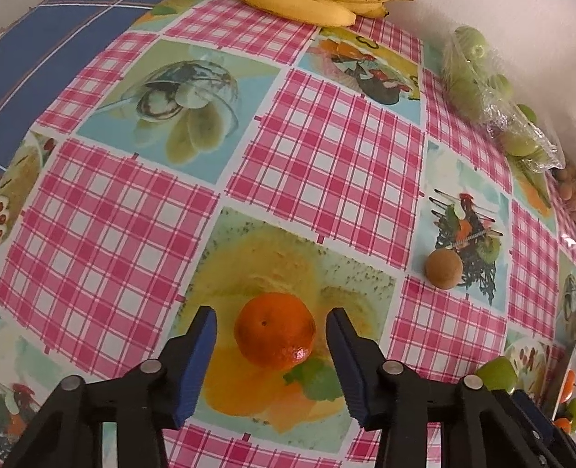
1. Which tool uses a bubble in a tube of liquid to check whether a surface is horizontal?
A spirit level
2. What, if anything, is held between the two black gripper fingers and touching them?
Nothing yet
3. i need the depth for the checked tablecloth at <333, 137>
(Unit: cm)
18.4 cm
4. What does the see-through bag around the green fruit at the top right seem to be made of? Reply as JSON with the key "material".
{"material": "plastic"}
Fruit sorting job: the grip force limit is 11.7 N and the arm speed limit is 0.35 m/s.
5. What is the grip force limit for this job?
The grip force limit is 11.7 N.
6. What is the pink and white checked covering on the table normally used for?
It is used to cover and protect a table and make it look nice.
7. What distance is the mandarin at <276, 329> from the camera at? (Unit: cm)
11.3 cm
